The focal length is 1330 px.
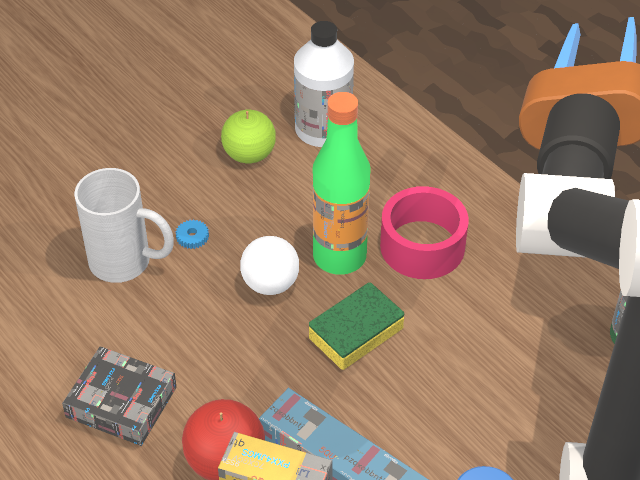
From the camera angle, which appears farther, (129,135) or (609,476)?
(129,135)

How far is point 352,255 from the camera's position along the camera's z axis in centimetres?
144.3

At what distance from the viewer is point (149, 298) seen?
1.44 m

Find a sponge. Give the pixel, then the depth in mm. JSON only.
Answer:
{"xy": [356, 325], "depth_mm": 1382}

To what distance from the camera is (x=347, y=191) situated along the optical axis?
1.36 m

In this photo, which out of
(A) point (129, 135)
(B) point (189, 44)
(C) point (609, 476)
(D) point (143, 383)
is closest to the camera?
(C) point (609, 476)

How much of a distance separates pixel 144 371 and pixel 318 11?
179.6cm

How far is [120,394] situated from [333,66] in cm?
45.2

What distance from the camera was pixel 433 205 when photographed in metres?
1.49

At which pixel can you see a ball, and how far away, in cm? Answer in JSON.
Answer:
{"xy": [269, 265], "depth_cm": 139.8}

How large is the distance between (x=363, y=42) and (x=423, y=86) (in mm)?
191

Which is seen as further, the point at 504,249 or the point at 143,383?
the point at 504,249

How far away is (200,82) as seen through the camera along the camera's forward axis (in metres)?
1.67

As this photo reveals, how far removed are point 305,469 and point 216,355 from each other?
12.27 inches

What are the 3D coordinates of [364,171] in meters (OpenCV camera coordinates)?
(0.046, -0.070, 1.364)

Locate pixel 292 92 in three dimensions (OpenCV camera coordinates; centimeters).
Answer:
(-3.4, -18.4, 165.6)

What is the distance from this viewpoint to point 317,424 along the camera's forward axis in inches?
50.81

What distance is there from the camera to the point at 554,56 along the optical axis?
291.1 cm

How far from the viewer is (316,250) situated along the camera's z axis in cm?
145.6
